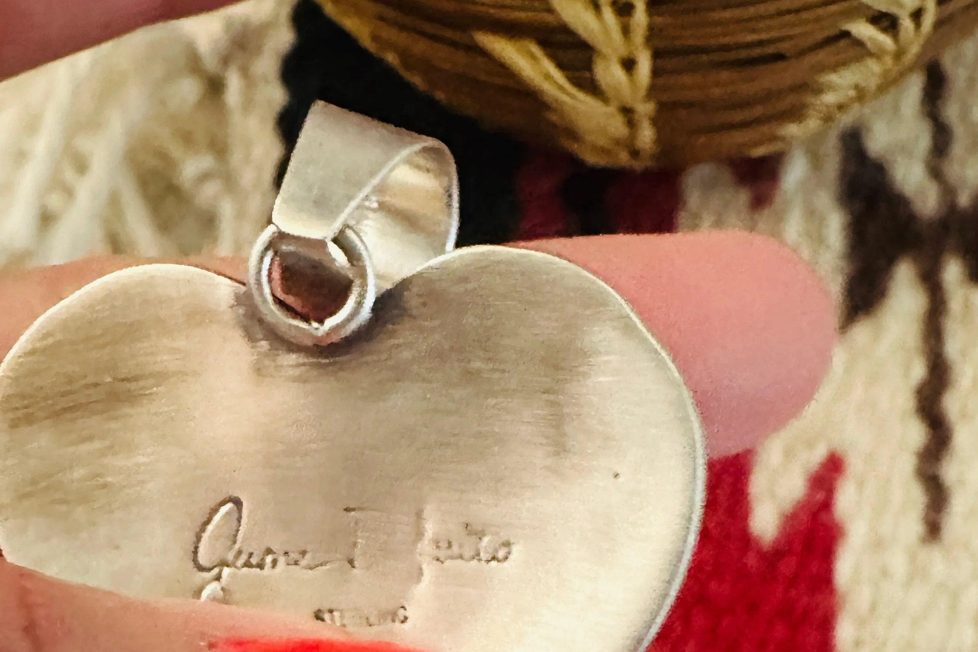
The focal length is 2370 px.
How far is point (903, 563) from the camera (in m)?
0.178
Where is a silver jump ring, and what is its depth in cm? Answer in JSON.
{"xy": [307, 325], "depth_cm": 13.7}
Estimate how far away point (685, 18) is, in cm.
14.8
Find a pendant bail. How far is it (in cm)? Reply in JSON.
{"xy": [355, 218], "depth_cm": 14.0}
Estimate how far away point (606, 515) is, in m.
0.134
